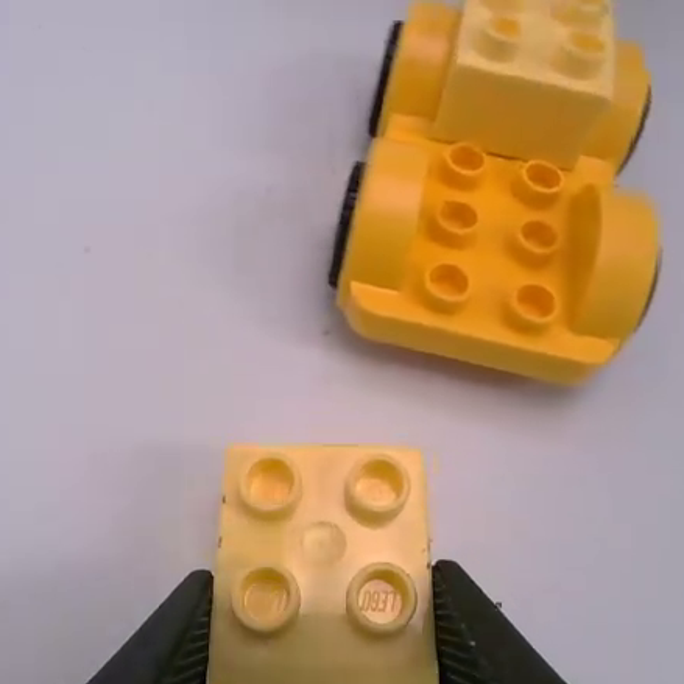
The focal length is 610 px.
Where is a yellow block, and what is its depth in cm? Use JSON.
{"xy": [500, 264], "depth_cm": 11.8}
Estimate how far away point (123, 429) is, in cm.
11.8
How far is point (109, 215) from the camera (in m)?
0.141
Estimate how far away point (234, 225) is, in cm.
14.3
